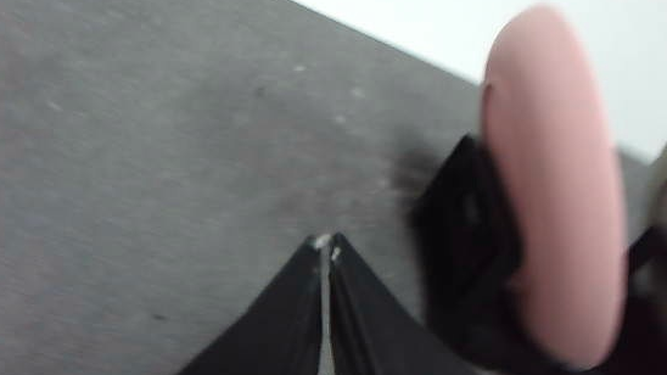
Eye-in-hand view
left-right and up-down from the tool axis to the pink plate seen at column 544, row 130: 9.8 centimetres right; 2.2 centimetres down
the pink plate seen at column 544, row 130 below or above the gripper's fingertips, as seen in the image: above
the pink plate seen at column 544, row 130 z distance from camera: 25.2 centimetres
